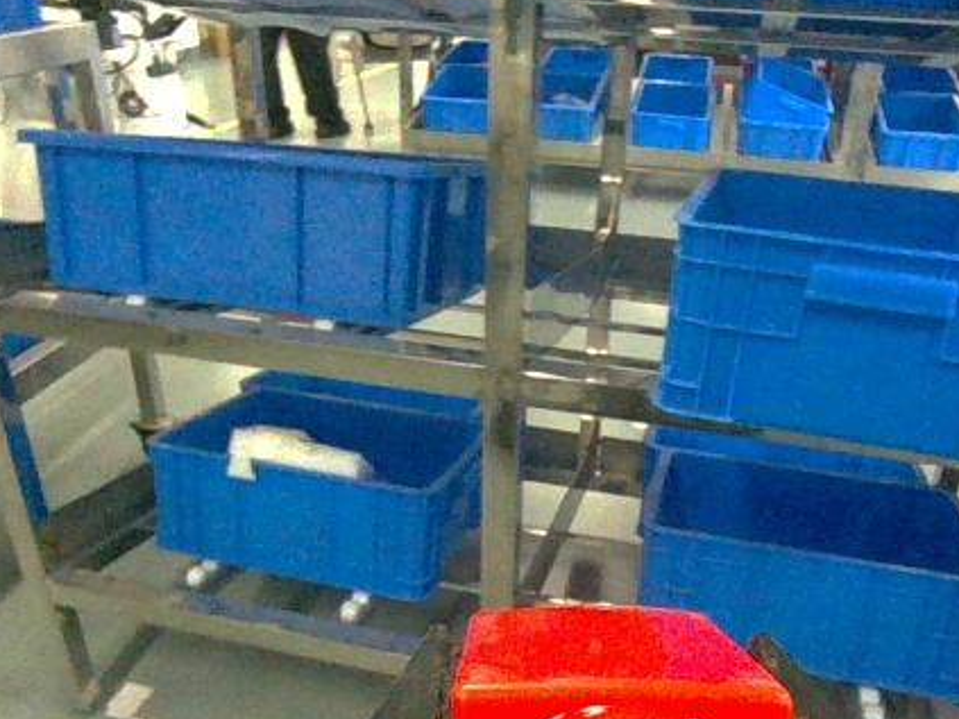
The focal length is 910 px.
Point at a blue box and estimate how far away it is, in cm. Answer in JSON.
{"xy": [350, 237], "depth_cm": 93.4}
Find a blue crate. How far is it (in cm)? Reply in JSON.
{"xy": [889, 316], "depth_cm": 69.2}
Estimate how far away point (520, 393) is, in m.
0.91
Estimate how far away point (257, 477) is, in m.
1.22
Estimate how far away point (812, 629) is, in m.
1.11
